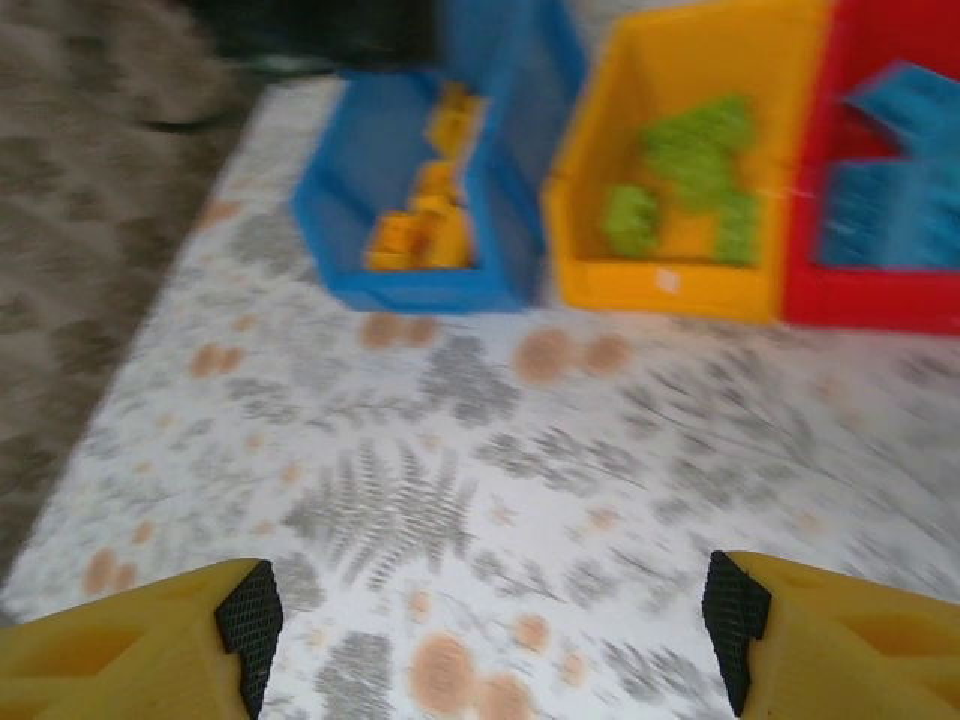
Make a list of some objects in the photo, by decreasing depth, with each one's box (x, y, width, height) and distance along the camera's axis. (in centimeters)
yellow toy block: [428, 82, 50, 78], 48.4 cm
yellow toy block: [411, 160, 48, 53], 46.5 cm
yellow toy block: [412, 195, 46, 31], 44.2 cm
yellow toy block: [368, 213, 60, 59], 43.0 cm
yellow toy block: [424, 207, 47, 61], 41.3 cm
green toy block: [644, 118, 48, 62], 37.7 cm
yellow plastic bin: [543, 0, 288, 322], 37.2 cm
green toy block: [694, 96, 60, 57], 35.6 cm
green toy block: [674, 146, 60, 67], 34.9 cm
green toy block: [602, 184, 56, 74], 34.8 cm
blue plastic bin: [292, 0, 294, 314], 34.6 cm
green toy block: [714, 192, 44, 74], 33.6 cm
red plastic bin: [784, 0, 176, 333], 31.0 cm
blue toy block: [846, 62, 114, 91], 29.3 cm
blue toy block: [819, 160, 90, 107], 29.2 cm
blue toy block: [874, 159, 72, 113], 26.2 cm

